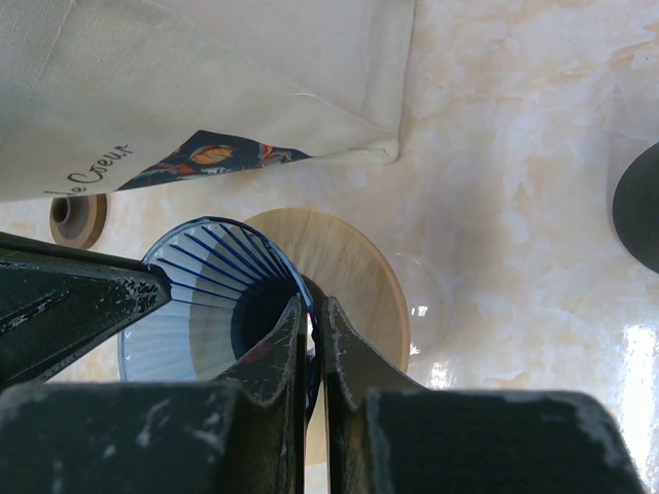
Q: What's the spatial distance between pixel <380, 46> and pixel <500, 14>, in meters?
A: 0.091 m
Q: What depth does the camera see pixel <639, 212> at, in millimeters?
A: 229 mm
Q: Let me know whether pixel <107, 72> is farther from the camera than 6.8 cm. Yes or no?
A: Yes
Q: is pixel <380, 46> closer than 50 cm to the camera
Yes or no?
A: Yes
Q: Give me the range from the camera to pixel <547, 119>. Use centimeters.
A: 27.5 cm
